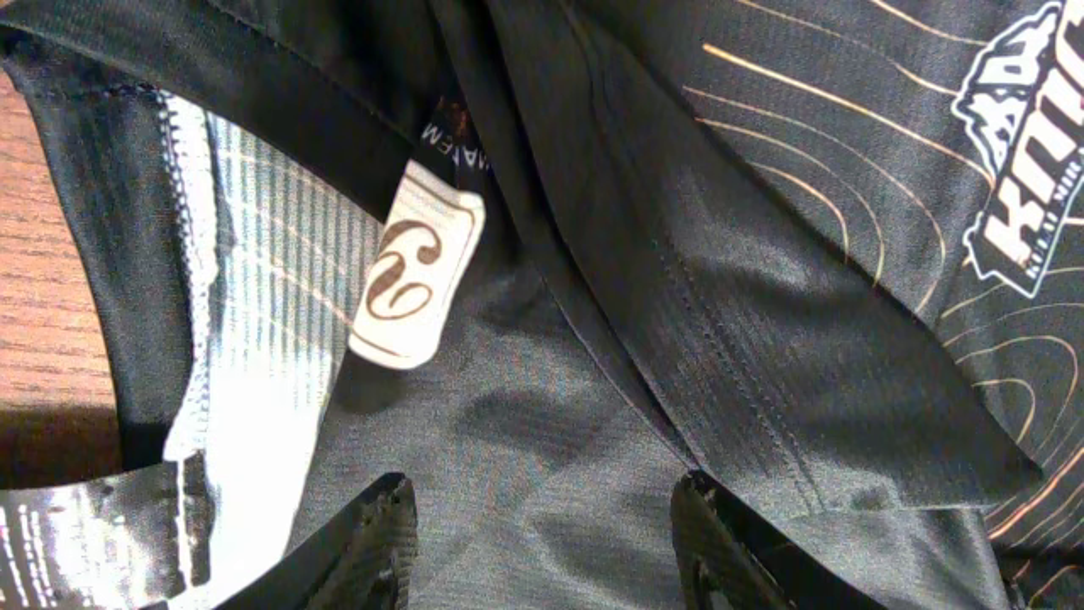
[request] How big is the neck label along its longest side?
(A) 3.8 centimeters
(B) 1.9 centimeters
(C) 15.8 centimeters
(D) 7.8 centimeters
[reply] (A)
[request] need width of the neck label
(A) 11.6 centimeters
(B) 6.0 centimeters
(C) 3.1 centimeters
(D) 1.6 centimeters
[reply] (D)
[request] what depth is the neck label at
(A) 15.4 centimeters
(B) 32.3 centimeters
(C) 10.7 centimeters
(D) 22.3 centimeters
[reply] (C)
